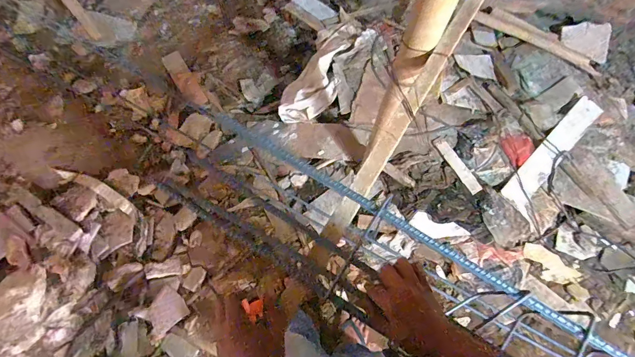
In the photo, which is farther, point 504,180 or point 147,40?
point 147,40

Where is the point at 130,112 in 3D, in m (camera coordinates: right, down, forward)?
(-0.936, -0.333, 1.673)

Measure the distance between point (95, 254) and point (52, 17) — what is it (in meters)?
1.363

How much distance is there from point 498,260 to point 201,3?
2.016 metres

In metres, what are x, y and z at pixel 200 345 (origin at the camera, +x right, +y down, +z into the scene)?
(-0.447, 0.640, 1.278)

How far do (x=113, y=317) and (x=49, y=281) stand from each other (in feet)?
0.911

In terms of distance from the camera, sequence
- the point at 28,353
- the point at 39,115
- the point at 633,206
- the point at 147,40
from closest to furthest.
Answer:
the point at 28,353, the point at 633,206, the point at 39,115, the point at 147,40

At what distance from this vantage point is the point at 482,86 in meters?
1.484

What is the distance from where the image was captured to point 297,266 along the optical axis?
1.407 meters

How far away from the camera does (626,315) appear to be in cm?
120.8

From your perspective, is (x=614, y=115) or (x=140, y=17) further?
(x=140, y=17)

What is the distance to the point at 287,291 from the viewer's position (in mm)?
1366

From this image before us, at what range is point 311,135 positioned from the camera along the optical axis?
152.0 centimetres

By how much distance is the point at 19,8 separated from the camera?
1.825 meters

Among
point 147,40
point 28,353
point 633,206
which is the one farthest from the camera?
point 147,40

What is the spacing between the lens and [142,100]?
1698 mm

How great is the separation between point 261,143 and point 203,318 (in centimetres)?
78.9

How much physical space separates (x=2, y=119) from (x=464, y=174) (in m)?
2.143

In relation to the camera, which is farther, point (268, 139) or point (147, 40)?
point (147, 40)

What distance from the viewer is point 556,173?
1.351 m

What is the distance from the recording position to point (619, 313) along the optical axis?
120.9cm

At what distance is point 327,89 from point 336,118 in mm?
133

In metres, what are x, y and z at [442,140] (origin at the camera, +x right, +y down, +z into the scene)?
(0.517, -0.158, 1.381)
